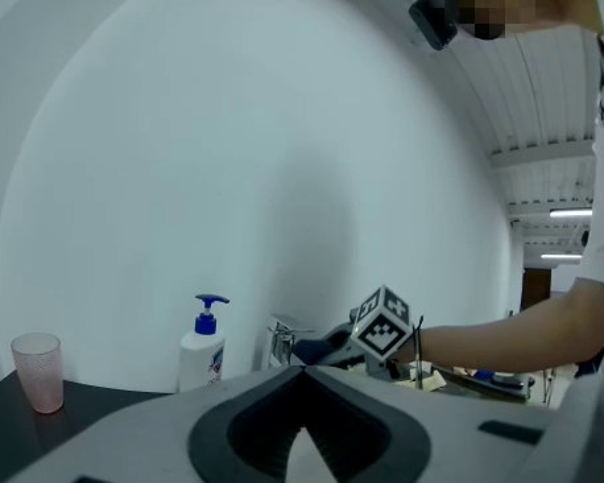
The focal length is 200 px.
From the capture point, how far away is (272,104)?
42.4 centimetres

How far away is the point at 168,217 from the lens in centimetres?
30.8

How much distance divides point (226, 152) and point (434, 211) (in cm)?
83.9

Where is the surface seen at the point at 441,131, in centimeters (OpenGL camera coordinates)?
(77.5, 63.8, -94.0)

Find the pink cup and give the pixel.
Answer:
[38, 370]

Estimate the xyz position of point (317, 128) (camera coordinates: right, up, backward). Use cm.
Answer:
(3.9, 29.0, -48.4)

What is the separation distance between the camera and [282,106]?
0.438 m

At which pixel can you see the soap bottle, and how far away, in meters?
(203,349), 0.220 meters

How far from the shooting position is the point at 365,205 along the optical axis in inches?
21.76

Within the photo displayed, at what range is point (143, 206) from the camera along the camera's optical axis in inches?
11.28

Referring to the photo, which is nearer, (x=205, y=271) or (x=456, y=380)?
(x=205, y=271)

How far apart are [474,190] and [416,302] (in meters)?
1.134

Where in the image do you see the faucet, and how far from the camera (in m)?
(277, 343), 0.308 m

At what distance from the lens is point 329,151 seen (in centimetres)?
49.7

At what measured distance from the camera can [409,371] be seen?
28.4 centimetres

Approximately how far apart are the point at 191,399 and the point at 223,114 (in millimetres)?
464

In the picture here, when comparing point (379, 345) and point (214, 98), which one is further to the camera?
point (214, 98)

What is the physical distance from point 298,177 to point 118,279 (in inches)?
15.97

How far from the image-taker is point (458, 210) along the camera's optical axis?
960 mm
